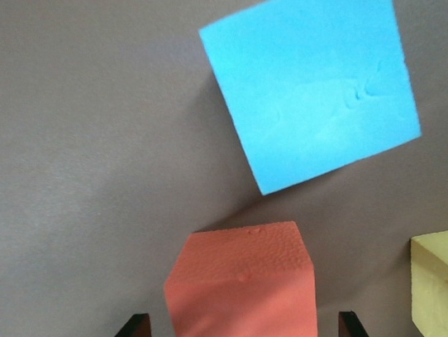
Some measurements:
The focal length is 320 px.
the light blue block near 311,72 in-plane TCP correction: Right by 2.5 centimeters, up by 10.7 centimeters
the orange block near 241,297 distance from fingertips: 4.8 centimeters
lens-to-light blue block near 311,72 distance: 10.3 centimeters
